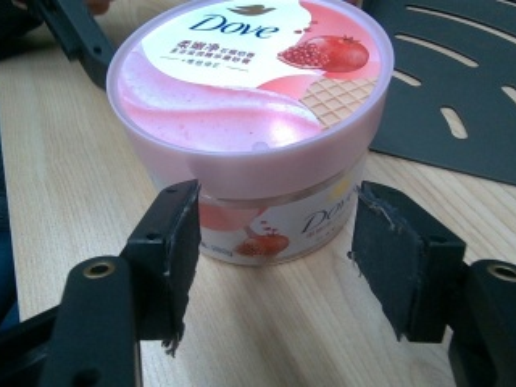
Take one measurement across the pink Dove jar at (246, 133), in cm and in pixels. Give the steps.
Physical span ≈ 7.4 cm
Opposite edges: (128, 133), (374, 133)
Span in pixels = 374 − 128 = 246 px
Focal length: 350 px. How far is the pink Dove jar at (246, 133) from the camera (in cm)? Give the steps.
Distance = focal length × physical span / span in pixels = 350 × 7.4 / 246 = 10.5 cm
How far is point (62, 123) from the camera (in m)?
0.218
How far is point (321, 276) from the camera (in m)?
0.142
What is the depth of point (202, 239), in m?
0.135
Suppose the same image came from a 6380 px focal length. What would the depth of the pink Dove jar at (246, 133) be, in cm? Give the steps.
Distance = focal length × physical span / span in pixels = 6380 × 7.4 / 246 = 191.9 cm
